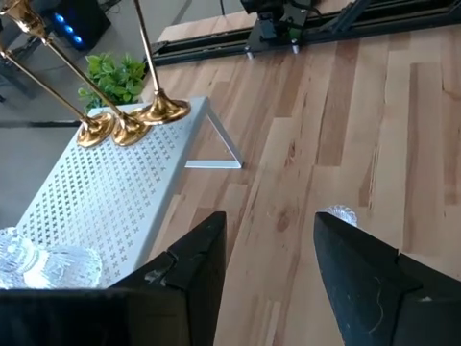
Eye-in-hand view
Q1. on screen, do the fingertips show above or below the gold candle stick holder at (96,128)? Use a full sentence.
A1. In the camera image, the fingertips are below the gold candle stick holder at (96,128).

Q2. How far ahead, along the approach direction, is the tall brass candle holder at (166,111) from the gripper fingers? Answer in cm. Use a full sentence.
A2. In the pointing direction, the distance still to close between the jaws and the tall brass candle holder at (166,111) is 27 cm.

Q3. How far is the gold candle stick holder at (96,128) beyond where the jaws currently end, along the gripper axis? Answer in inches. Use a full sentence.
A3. The along-axis distance from the fingertips to the gold candle stick holder at (96,128) works out to 14 in.

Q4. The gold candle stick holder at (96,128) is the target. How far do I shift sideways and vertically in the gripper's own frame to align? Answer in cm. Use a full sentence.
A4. It's 22 cm to the left and 3 cm down in the gripper's frame.

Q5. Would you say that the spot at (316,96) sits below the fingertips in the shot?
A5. No.

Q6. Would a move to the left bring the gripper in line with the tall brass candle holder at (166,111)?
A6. Yes.

